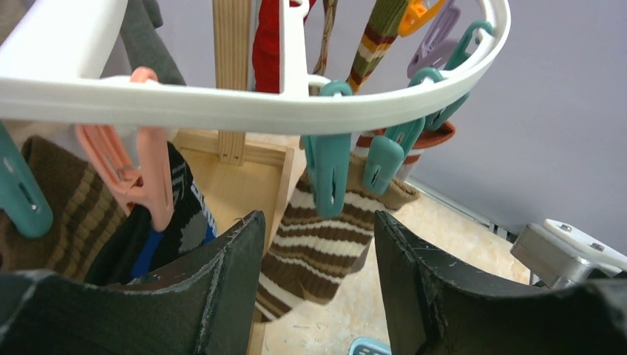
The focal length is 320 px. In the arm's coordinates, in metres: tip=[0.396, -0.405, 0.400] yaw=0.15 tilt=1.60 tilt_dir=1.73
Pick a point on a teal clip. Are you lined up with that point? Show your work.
Teal clip: pixel (327, 148)
Where the gripper would land if it went straight down: (318, 219)
Error right in the picture ≈ -0.003 m
Error up in the picture ≈ 0.008 m
Picture right, in the arm's axes = (cos(yaw), sin(yaw)) = (cos(0.15), sin(0.15)) = (0.989, 0.149)
Picture up, in the arm's axes = (-sin(yaw), cos(yaw)) = (-0.149, 0.989)
Move = error right × picture right + error up × picture up = -0.003 × (0.989, 0.149) + 0.008 × (-0.149, 0.989) = (-0.004, 0.007) m
Target = tip + move = (0.396, -0.405) + (-0.004, 0.007) = (0.392, -0.398) m
Length of the move = √((-0.004)² + 0.007²) = 0.008 m
Lined up (within 0.02 m)? 0.008 < 0.02, so yes
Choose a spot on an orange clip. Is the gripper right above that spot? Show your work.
Orange clip: pixel (140, 185)
Where the gripper would land if it went straight down: (318, 219)
Error right in the picture ≈ -0.074 m
Error up in the picture ≈ -0.004 m
Picture right, in the arm's axes = (cos(yaw), sin(yaw)) = (cos(0.15), sin(0.15)) = (0.989, 0.149)
Picture up, in the arm's axes = (-sin(yaw), cos(yaw)) = (-0.149, 0.989)
Move = error right × picture right + error up × picture up = -0.074 × (0.989, 0.149) + (-0.004) × (-0.149, 0.989) = (-0.073, -0.015) m
Target = tip + move = (0.396, -0.405) + (-0.073, -0.015) = (0.323, -0.420) m
Length of the move = √((-0.073)² + (-0.015)²) = 0.075 m
Lined up (within 0.02 m)? 0.075 ≥ 0.02, so no
